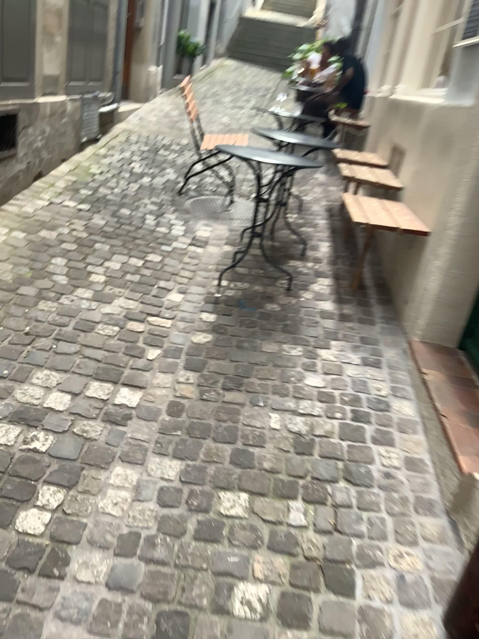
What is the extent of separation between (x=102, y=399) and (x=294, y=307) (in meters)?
1.25

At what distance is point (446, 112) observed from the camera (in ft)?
8.85

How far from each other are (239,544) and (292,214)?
3.14 metres

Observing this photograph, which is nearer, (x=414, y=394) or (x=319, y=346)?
(x=414, y=394)

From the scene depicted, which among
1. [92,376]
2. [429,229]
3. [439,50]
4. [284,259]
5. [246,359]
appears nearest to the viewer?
[92,376]

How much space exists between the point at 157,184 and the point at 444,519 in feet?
11.3

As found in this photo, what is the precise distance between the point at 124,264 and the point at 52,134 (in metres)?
1.57

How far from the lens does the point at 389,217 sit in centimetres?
282

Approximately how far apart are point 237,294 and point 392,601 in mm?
1822

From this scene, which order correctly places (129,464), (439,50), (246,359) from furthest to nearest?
1. (439,50)
2. (246,359)
3. (129,464)

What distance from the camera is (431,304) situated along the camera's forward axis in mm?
2543

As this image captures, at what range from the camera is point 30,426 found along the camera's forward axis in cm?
189

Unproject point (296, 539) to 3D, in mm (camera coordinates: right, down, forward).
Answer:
(179, 694, 1640)

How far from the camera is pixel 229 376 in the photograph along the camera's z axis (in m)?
2.34

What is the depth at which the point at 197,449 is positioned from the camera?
1.94m

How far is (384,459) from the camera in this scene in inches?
77.4

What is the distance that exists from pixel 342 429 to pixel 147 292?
4.32 feet

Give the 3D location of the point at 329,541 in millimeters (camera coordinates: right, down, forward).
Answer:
(279, 703, 1643)

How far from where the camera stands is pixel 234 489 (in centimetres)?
179

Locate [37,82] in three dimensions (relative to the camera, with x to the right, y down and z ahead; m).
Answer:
(-1.37, -1.56, 3.64)

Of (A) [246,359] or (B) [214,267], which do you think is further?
(B) [214,267]

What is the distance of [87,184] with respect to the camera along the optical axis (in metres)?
4.07

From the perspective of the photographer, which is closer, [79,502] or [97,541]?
[97,541]
